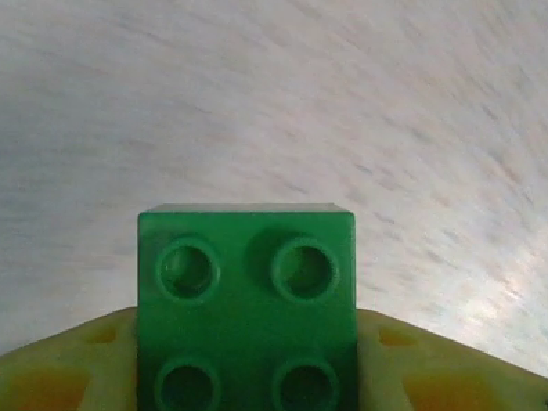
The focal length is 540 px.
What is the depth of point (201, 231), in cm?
7.9
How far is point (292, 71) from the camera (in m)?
0.19
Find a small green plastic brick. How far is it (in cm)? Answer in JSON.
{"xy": [249, 389], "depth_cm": 7.7}
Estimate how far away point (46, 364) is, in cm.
7.0
